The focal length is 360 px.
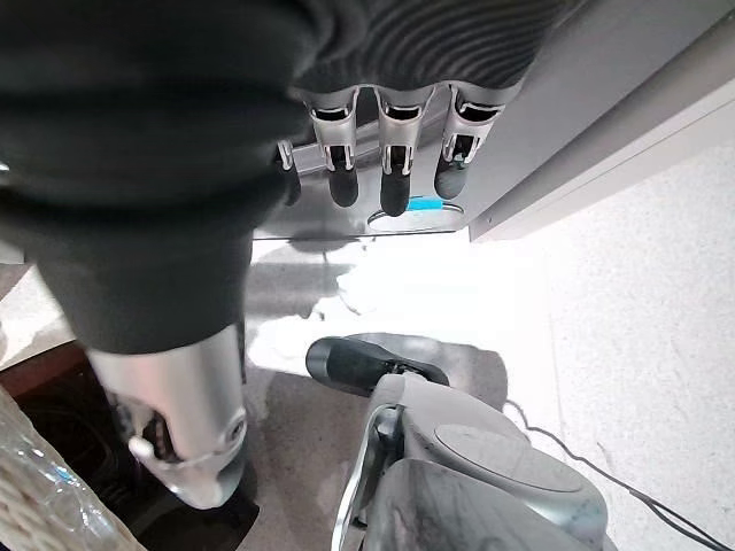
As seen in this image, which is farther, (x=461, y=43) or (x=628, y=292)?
(x=628, y=292)

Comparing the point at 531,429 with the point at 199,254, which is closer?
the point at 199,254

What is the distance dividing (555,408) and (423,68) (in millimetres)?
537

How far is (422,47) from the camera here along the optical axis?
0.07m

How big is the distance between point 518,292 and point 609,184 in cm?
23.5

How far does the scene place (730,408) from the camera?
0.49m

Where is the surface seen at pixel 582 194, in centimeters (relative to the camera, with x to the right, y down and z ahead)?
(20.6, -8.7, 32.3)

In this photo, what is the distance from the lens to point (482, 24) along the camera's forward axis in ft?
0.21

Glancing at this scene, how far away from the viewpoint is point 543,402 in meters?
0.50

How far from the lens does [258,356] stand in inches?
20.85

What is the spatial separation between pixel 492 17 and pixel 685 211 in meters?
0.63

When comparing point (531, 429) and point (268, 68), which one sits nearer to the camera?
point (268, 68)

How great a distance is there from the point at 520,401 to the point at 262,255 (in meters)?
0.42

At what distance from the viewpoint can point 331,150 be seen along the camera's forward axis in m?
0.15

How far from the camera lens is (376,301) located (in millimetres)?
534

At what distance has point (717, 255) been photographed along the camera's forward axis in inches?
19.80

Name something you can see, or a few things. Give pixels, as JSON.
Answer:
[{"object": "floor", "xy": [643, 334]}]

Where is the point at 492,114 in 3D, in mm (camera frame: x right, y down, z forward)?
(47, -59, 120)
